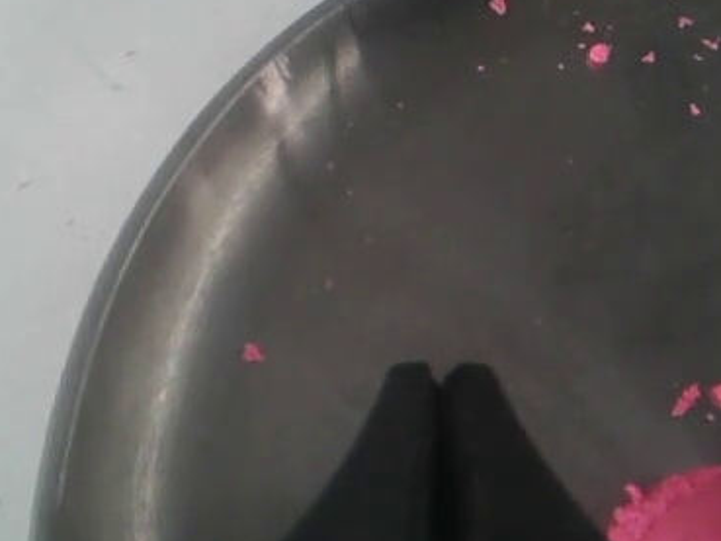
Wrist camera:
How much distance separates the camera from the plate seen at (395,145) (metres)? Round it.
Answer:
0.20 metres from the camera.
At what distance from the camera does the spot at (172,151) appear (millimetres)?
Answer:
183 millimetres.
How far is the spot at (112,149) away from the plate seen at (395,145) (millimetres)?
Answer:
Roughly 57 millimetres.
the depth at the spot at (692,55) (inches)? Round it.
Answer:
8 inches or so.
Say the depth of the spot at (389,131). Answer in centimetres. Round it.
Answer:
Roughly 20 centimetres from the viewpoint.
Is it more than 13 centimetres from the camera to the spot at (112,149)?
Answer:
Yes
